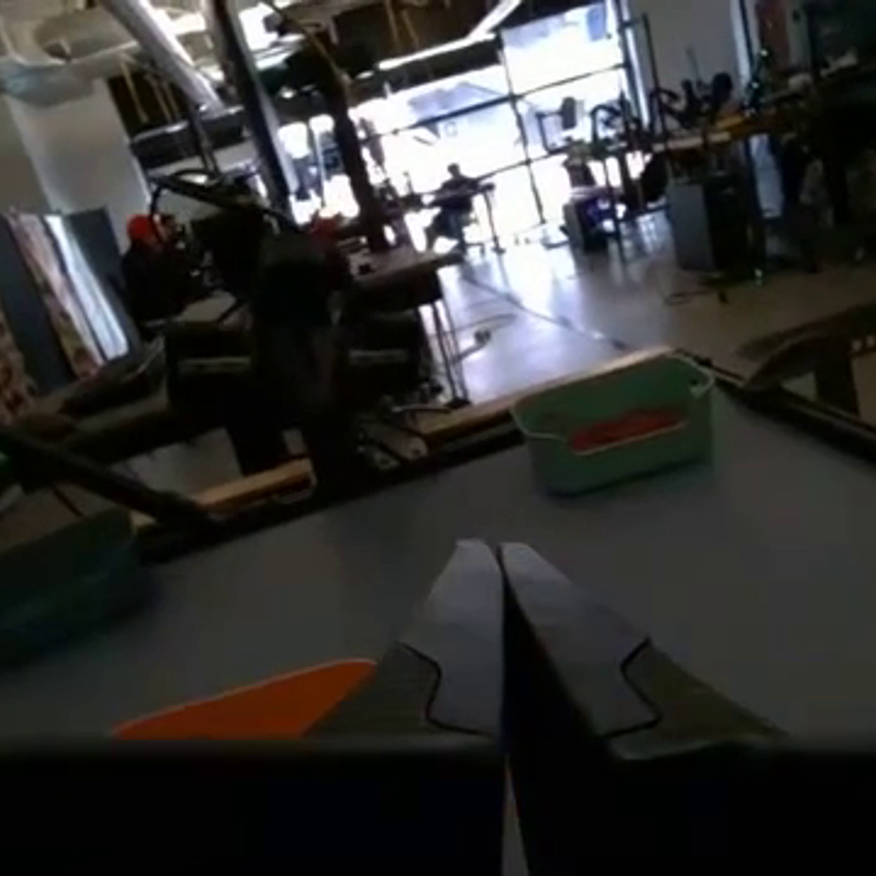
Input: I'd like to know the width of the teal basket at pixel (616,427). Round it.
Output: about 15cm
